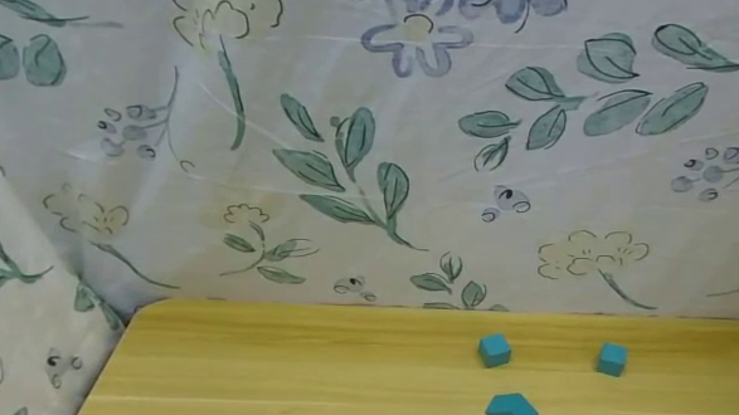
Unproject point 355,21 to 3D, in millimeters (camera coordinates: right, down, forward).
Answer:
(-10, -174, 523)

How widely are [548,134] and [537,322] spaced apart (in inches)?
11.71

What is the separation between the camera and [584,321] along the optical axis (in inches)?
28.97

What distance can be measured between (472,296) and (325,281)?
189 millimetres

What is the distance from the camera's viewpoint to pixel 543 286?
72.5cm

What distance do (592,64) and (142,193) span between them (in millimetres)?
509

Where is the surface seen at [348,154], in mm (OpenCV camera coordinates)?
(-20, -59, 615)

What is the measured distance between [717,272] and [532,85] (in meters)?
0.371

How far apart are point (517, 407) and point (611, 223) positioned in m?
0.256

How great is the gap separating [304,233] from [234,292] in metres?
0.159

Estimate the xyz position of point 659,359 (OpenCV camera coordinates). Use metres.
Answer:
(0.356, 0.207, 0.673)

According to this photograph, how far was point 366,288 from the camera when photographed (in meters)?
0.760

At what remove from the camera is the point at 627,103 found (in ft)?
1.777

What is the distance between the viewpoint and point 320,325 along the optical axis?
751 mm

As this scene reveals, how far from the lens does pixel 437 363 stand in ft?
2.279

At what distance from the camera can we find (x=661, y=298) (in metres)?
0.717

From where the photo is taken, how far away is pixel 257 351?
0.721 meters

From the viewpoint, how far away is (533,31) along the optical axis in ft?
1.678
